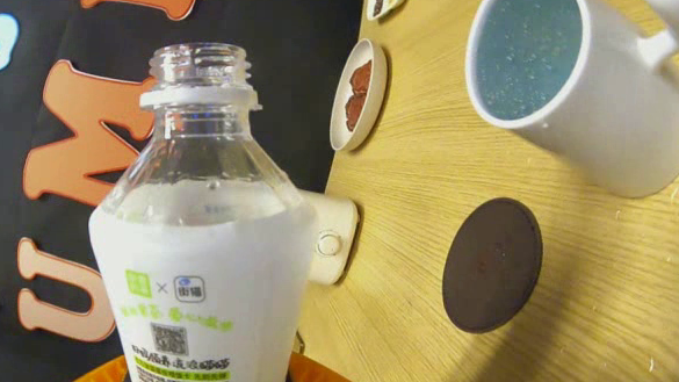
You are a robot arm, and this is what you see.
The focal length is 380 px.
How distant is the point at <69, 305> from the point at <275, 37>, in cm?
Answer:
About 84.8 cm
what is distance of the point at <69, 305> to the camera
[cm]
Answer:
About 68.8 cm
Which lies at a shorter distance from the camera: the point at <157, 233> or the point at <506, 305>?
Answer:
The point at <157, 233>
From the camera, how far is the point at <275, 37>, in cm?
Answer:
About 71.9 cm
